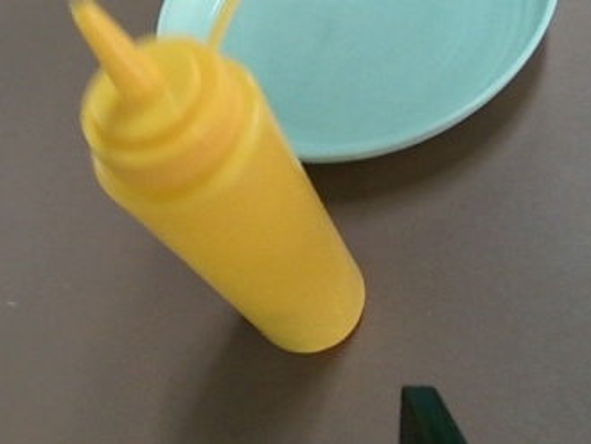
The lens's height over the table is 26.3 centimetres.
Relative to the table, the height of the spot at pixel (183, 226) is 12.1 centimetres.
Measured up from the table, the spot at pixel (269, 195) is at 10.9 centimetres.
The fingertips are 10.6 centimetres off the table.
